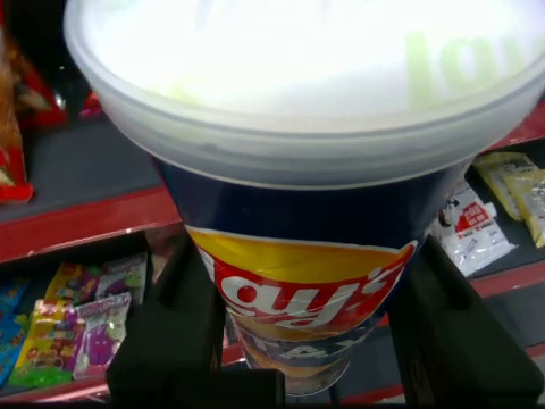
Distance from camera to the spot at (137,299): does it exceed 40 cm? Yes
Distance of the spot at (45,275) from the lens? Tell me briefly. The spot at (45,275) is at a depth of 81.4 cm.
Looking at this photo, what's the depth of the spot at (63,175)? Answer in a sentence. Along the camera's viewing axis, the spot at (63,175) is 40.0 cm out.
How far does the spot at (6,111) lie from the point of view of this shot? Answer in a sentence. Seen from the camera, the spot at (6,111) lies at a depth of 40.3 cm.
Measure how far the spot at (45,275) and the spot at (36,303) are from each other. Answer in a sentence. The actual distance between the spot at (45,275) and the spot at (36,303) is close to 8.3 cm.
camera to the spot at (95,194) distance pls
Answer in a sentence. Seen from the camera, the spot at (95,194) lies at a depth of 36.9 cm.
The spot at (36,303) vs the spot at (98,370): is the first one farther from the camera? Yes
